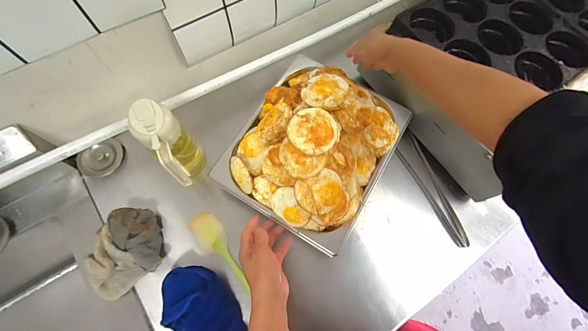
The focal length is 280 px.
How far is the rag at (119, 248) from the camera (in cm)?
46.9
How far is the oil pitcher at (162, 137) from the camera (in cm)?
47.3
